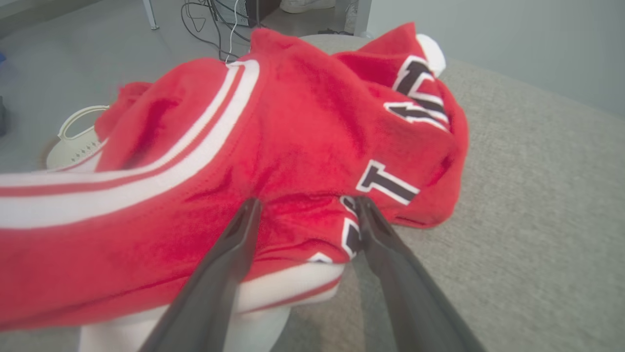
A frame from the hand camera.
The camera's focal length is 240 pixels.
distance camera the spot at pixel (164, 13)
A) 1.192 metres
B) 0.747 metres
A
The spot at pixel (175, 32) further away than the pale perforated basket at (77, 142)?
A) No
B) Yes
B
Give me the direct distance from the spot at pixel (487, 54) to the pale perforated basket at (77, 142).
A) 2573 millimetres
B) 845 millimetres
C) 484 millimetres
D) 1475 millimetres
B
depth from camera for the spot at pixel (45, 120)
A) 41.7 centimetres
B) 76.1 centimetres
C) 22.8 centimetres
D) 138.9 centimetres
B
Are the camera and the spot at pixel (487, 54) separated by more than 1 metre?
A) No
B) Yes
A
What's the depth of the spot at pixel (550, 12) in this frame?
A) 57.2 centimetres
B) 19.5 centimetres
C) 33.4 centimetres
C
